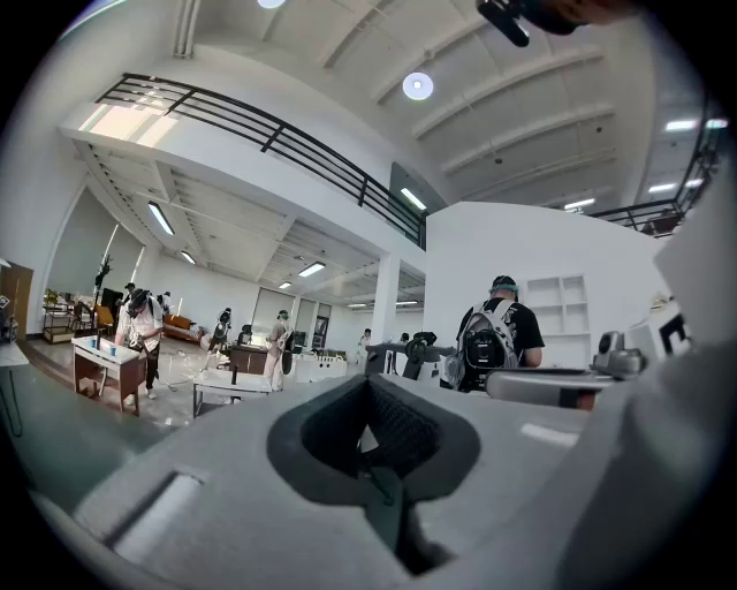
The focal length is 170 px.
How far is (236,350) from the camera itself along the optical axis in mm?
2985

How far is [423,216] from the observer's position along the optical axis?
3823 millimetres

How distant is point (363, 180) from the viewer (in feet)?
8.730

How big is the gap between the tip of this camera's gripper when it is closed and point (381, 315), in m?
2.275

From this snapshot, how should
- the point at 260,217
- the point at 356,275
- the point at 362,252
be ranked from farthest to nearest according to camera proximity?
1. the point at 356,275
2. the point at 362,252
3. the point at 260,217

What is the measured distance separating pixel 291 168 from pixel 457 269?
9.245 ft

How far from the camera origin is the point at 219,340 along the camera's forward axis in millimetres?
4121

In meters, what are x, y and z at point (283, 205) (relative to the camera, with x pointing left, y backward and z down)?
(0.938, -1.696, -0.970)

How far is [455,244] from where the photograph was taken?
289.2 centimetres

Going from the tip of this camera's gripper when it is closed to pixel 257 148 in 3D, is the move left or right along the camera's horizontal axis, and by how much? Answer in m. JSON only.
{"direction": "left", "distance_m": 1.396}

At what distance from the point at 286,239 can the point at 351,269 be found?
1630 mm

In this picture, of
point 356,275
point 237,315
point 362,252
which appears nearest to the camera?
point 362,252

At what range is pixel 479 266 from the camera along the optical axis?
2.505 metres

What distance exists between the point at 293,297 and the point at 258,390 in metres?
4.977

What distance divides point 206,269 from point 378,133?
20.542ft

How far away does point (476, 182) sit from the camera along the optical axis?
4.612 meters

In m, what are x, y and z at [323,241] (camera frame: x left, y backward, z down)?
(0.809, -2.953, -0.919)

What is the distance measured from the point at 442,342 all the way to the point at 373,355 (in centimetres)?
146.5

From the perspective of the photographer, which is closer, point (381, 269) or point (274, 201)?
point (274, 201)

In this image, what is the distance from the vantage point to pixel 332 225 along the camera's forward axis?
2.023 m

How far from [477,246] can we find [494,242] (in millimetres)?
290

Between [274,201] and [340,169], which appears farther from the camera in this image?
[340,169]

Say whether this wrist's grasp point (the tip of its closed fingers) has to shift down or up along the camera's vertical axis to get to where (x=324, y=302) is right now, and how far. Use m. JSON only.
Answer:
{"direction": "down", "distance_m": 0.271}

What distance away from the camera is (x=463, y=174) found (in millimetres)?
4478

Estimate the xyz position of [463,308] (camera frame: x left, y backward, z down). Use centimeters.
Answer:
(-147.4, -251.4, 23.3)

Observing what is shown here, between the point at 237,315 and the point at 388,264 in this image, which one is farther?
the point at 237,315

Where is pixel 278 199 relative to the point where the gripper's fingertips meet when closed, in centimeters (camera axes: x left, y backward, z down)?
(97.6, -149.7, -105.2)
